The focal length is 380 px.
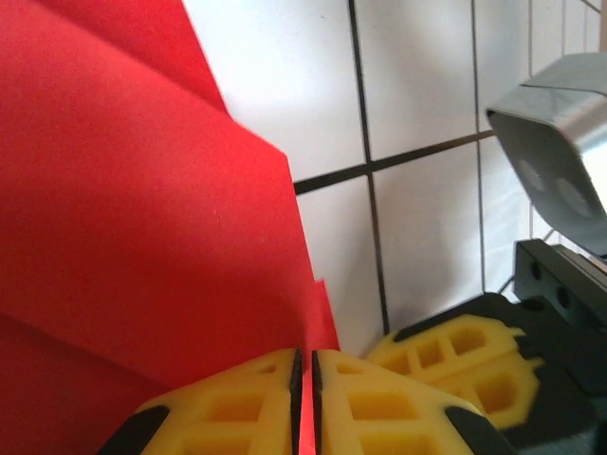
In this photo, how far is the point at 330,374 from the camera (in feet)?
0.25

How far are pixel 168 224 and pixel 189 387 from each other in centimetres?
3.1

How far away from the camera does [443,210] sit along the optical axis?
0.17 m

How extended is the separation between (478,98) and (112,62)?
18.3 centimetres

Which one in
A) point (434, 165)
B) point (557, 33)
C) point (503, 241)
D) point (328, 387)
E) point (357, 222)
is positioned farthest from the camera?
point (557, 33)

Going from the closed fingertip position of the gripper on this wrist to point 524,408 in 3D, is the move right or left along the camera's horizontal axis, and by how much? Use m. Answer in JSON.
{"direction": "right", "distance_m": 0.051}

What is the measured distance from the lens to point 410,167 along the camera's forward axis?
147 millimetres

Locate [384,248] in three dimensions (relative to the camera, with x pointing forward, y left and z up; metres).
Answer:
(0.138, -0.031, -0.007)

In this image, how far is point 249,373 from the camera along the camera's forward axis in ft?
0.25

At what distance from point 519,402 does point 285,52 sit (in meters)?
0.10

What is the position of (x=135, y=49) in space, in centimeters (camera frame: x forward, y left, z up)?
(6.8, 3.0, 3.3)

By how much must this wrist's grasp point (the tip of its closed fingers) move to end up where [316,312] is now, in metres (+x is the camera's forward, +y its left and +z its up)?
(0.007, -0.003, 0.012)

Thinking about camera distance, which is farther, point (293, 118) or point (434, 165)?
point (434, 165)

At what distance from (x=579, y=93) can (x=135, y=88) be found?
0.09 m

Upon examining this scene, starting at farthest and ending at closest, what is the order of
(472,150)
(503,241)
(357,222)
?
(503,241)
(472,150)
(357,222)

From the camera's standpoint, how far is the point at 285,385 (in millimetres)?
72

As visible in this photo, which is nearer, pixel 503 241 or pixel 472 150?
pixel 472 150

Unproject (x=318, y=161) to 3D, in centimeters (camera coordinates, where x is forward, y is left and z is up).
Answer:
(11.0, -0.5, 2.0)

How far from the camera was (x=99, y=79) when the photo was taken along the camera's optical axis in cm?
6.0

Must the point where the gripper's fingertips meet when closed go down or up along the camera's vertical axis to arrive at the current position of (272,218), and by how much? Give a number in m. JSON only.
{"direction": "up", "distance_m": 0.037}

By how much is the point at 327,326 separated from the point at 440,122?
10.7 cm

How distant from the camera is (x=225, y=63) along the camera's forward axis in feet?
0.28

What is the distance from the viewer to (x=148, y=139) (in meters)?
0.07

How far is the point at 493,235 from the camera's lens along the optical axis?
22.2cm

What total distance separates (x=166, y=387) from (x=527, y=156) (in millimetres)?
100

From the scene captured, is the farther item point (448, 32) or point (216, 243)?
point (448, 32)

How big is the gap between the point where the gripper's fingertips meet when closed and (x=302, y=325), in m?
0.01
